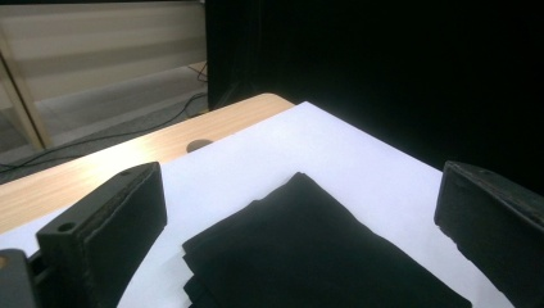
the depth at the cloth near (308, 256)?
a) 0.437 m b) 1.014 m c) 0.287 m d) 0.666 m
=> c
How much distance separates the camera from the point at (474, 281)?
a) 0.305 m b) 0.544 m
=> a
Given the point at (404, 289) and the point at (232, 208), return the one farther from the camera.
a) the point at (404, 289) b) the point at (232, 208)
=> b
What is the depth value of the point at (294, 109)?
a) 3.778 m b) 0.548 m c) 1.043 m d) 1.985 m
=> b
